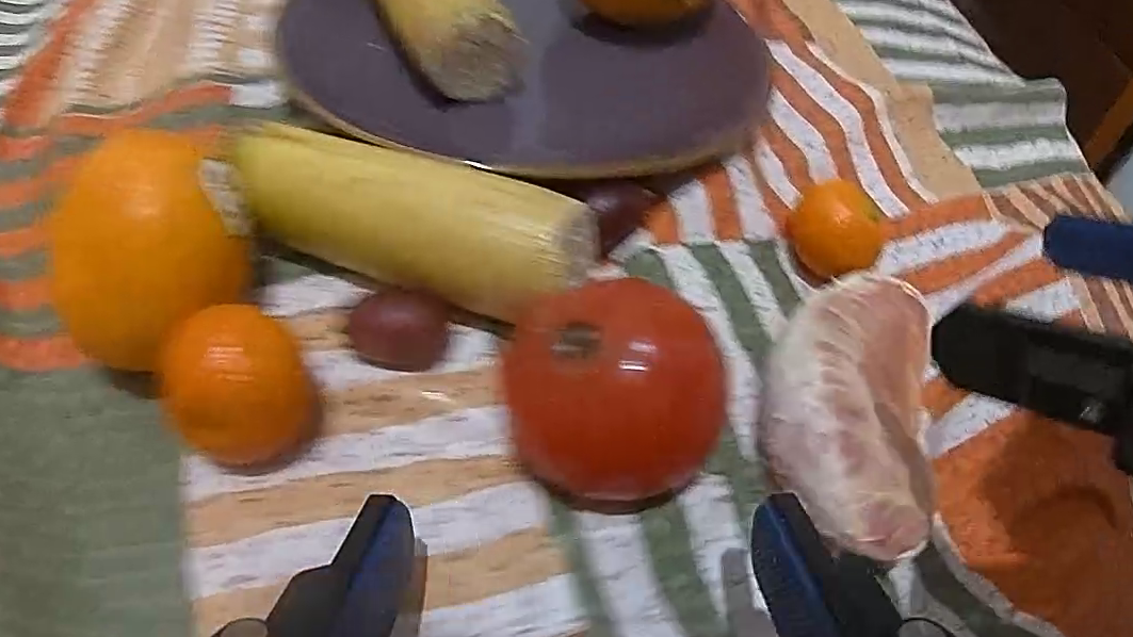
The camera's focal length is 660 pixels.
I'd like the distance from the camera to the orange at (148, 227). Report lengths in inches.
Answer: Approximately 4.9 inches.
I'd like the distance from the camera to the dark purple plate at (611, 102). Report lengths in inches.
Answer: Approximately 9.0 inches.
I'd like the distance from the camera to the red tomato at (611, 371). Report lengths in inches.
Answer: Approximately 5.0 inches.
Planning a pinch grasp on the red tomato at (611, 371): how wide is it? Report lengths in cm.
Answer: Roughly 4.4 centimetres.
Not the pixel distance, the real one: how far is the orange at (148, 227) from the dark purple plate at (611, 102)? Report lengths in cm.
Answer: They're about 16.2 centimetres apart.
